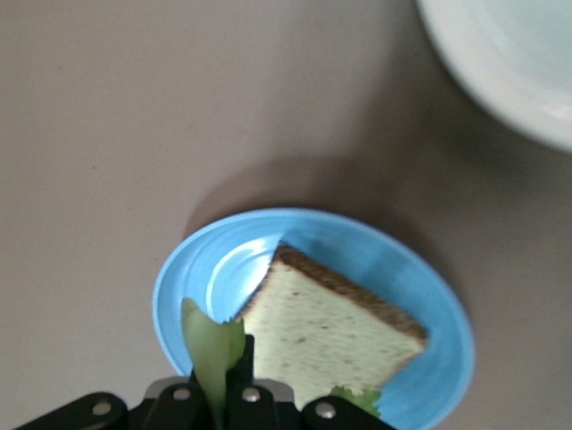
Looking at this photo, what's the depth of the point at x=562, y=209? I need it in cm. Round it. Write numbers in words.
Answer:
twenty-three centimetres
Is the point at x=484, y=314 less than 50 centimetres from the camera?
Answer:
yep
What's the depth of the point at x=384, y=19 in this frame? I need it in cm. Round it. Write numbers in words.
Answer:
twenty centimetres
Which is nearer to us in this shot, the point at x=92, y=278 or the point at x=129, y=19?
Answer:
the point at x=129, y=19
I want to know how far the point at x=563, y=182 is from the camera. I need it in cm. Round it. Write numbers in words.
Answer:
twenty-two centimetres
